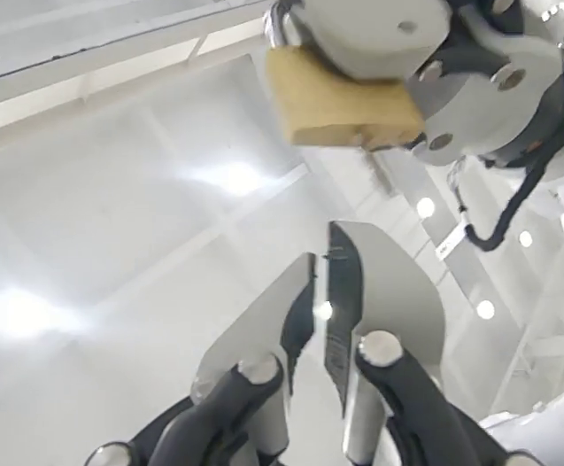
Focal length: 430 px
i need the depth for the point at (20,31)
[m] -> From the lens, the point at (20,31) is about 3.10 meters away.
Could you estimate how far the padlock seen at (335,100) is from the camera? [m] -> Seen from the camera, the padlock seen at (335,100) lies at a depth of 0.12 meters.
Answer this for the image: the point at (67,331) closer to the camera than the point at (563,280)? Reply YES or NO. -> YES
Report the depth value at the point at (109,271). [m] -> From the viewpoint of this photo, the point at (109,271) is 3.11 meters away.
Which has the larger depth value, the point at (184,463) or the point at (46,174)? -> Between the point at (184,463) and the point at (46,174), the object deeper in the scene is the point at (46,174).
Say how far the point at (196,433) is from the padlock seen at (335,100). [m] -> The distance of the point at (196,433) from the padlock seen at (335,100) is about 0.10 meters.
